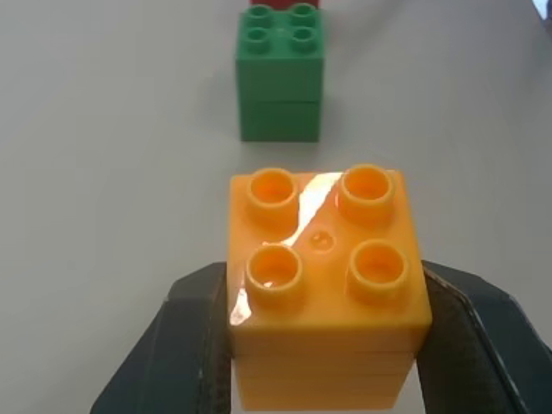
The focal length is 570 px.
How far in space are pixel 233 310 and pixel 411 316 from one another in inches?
1.06

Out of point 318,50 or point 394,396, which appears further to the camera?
point 318,50

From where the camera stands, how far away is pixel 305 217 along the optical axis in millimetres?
97

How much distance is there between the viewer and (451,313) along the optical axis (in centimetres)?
7.9

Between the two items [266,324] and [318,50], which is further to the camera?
[318,50]

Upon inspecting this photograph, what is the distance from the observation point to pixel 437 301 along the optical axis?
0.085 metres

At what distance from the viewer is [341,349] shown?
3.48 inches

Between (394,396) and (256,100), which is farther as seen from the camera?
(256,100)

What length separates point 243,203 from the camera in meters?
0.100

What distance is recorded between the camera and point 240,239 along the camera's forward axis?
0.095m

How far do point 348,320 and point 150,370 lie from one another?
0.031 m

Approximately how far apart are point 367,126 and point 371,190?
0.127 meters

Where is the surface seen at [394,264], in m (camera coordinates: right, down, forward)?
(0.018, 0.009, 0.087)

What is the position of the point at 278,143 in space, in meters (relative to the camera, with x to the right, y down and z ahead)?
(0.001, -0.024, 0.217)

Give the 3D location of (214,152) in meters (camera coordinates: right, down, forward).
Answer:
(-0.023, -0.021, 0.214)

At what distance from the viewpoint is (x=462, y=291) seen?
7.9 centimetres

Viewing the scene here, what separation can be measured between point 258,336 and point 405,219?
32 mm

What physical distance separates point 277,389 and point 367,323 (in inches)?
1.01

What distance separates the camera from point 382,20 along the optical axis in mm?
275

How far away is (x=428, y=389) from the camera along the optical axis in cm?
8.7
